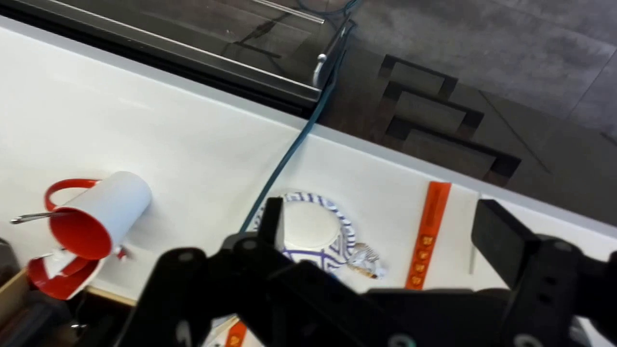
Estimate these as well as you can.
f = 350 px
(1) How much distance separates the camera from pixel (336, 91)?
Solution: Roughly 28.2 inches from the viewpoint.
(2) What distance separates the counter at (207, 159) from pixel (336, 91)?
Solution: Just about 12.6 inches.
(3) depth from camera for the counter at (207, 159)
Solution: That's 20.5 inches.
